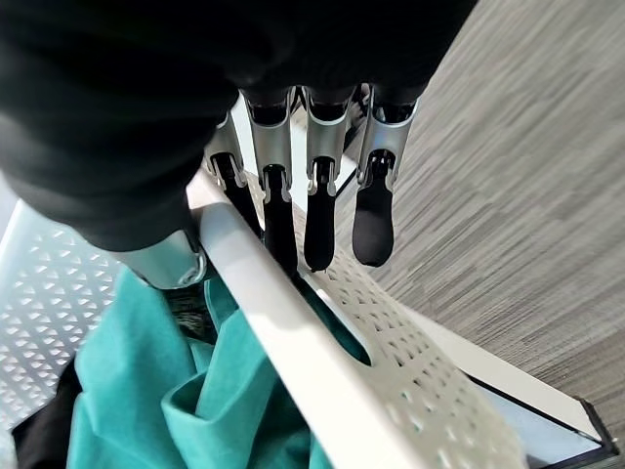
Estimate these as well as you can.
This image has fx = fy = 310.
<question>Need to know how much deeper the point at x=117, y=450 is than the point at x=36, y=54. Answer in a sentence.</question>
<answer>The point at x=117, y=450 is more remote from the camera than the point at x=36, y=54 by 10 centimeters.</answer>
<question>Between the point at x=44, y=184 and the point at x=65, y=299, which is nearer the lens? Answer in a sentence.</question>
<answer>Looking at the point at x=65, y=299 and the point at x=44, y=184, what sits nearer the lens is the point at x=44, y=184.</answer>
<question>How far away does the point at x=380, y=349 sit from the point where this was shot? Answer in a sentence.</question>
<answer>The camera sees the point at x=380, y=349 at a depth of 12 centimeters.</answer>
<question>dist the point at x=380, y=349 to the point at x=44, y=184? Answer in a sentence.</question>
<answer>The actual distance between the point at x=380, y=349 and the point at x=44, y=184 is close to 11 centimeters.</answer>
